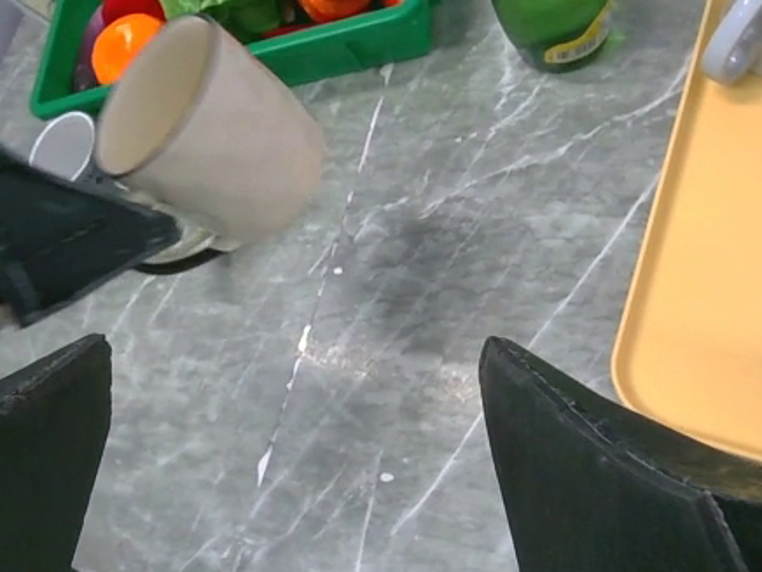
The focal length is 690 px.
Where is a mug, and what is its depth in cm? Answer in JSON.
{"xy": [203, 132], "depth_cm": 29.3}
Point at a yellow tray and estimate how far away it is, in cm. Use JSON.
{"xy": [738, 352], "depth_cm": 34.7}
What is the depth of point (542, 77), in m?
0.456
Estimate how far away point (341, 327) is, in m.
0.461
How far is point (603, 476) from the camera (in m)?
0.084
